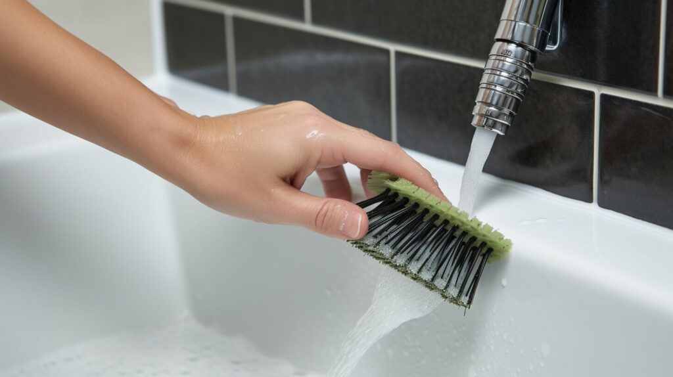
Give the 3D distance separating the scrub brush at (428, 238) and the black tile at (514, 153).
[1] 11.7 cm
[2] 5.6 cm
1

